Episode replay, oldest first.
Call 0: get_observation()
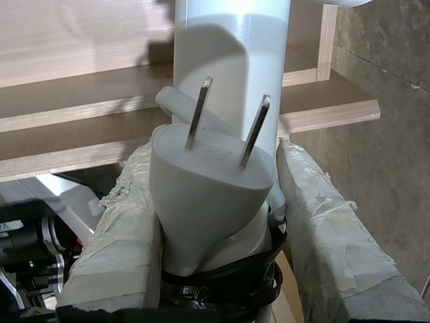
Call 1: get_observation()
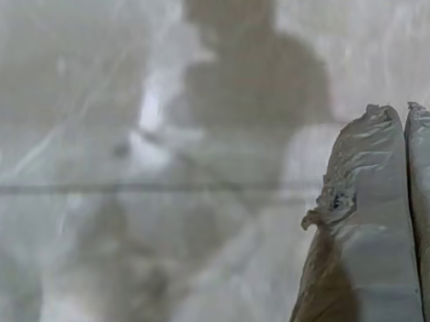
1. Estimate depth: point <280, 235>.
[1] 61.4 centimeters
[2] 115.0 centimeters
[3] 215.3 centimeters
[1] 61.4 centimeters
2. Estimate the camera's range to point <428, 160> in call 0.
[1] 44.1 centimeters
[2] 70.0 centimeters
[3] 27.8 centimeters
[1] 44.1 centimeters
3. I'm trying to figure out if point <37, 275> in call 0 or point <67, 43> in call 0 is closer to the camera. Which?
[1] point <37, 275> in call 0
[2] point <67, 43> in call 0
[2] point <67, 43> in call 0
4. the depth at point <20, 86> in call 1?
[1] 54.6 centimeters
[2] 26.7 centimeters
[1] 54.6 centimeters
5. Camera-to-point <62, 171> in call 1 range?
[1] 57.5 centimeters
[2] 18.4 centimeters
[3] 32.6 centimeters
[1] 57.5 centimeters
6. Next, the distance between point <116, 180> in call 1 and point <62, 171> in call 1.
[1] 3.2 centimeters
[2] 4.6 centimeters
[2] 4.6 centimeters
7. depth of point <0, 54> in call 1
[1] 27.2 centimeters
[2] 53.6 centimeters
[2] 53.6 centimeters
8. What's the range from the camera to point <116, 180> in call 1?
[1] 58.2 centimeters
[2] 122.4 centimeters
[1] 58.2 centimeters
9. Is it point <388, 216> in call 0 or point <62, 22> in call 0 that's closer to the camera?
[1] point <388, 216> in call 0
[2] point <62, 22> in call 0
[2] point <62, 22> in call 0
